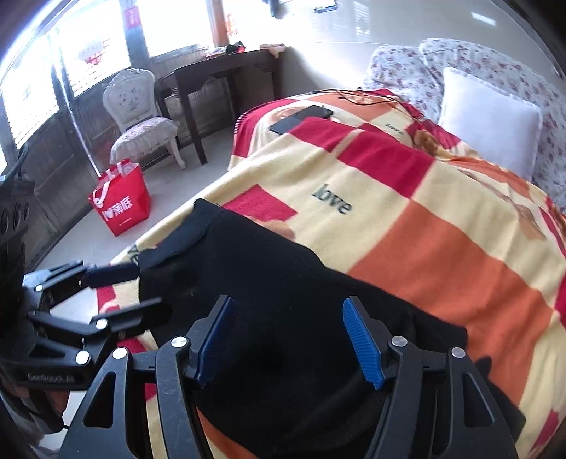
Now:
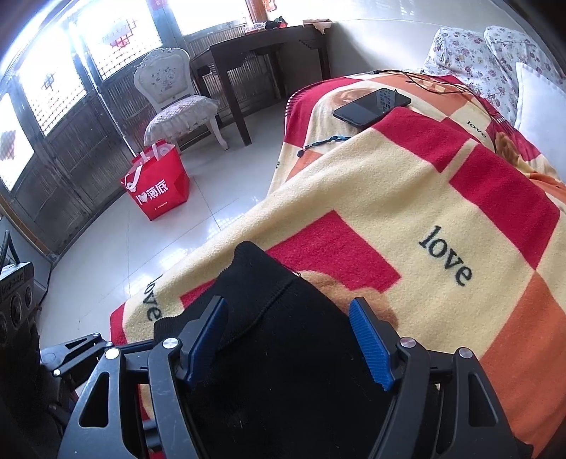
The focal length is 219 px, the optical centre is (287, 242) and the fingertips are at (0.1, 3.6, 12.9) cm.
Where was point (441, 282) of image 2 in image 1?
[326, 213]
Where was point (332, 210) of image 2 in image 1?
[256, 184]
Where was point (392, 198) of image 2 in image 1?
[296, 172]
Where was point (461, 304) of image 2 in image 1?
[343, 223]
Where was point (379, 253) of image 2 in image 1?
[284, 202]
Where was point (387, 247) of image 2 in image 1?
[290, 199]
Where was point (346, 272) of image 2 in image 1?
[261, 213]
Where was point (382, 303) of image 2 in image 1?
[284, 226]
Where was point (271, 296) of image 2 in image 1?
[213, 219]
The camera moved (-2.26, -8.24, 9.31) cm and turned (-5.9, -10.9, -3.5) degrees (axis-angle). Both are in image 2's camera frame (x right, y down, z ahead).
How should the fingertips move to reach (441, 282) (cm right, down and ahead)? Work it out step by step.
Same point in image 1: (326, 213)
Lens distortion: too large to triangulate
Depth ≈ 12.9 cm
Right of the camera ≈ 11.4 cm
Down from the camera ≈ 3.0 cm
Offset = (right, down, depth) − fingertips = (11.4, 3.0, 12.9) − (0.1, 3.6, 12.9) = (11.3, -0.6, 0.0) cm
Between the fingers? no
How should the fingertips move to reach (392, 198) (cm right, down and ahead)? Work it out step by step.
Same point in image 1: (296, 172)
Lens distortion: significant, but it mostly cancels in the depth
Corrected for the turn = (296, 172) rotated by (5.9, 10.9, 3.5) degrees = (345, 146)
Shift in y = 146 − 198 = -52 px
Pixels from centre = 146 − 242 = -96 px
Depth = (focal length × move down − pixels from centre × move ahead) ÷ shift = (219 × (-8.24) − (-96) × 9.31) ÷ (-52) = (-1804.56 − (-893.76)) ÷ (-52) = -910.8 ÷ (-52) = 17.5 cm
Right of the camera ≈ 9.5 cm
Down from the camera ≈ -3.9 cm
Offset = (right, down, depth) − fingertips = (9.5, -3.9, 17.5) − (0.1, 3.6, 12.9) = (9.4, -7.5, 4.6) cm
Between the fingers? no
